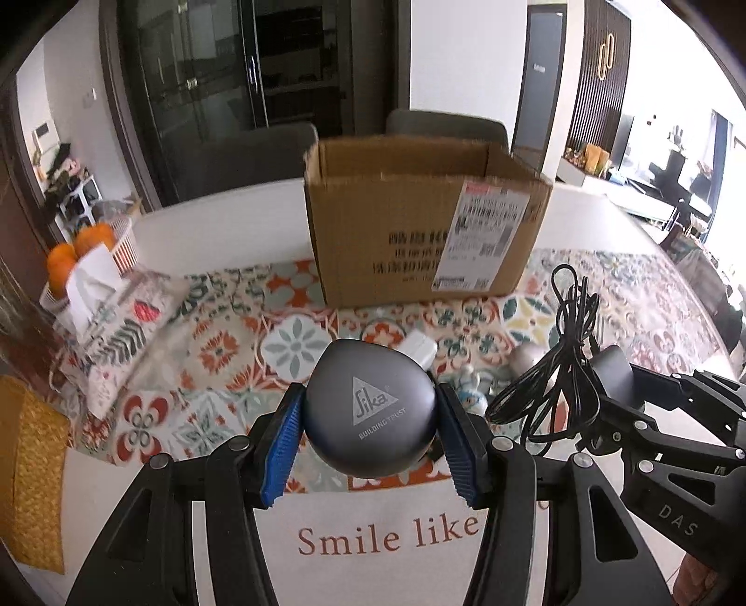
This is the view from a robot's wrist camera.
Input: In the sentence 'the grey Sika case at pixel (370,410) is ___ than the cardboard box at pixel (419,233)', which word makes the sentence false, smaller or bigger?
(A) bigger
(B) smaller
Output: A
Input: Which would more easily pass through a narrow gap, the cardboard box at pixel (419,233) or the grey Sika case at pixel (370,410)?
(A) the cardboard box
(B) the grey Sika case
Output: B
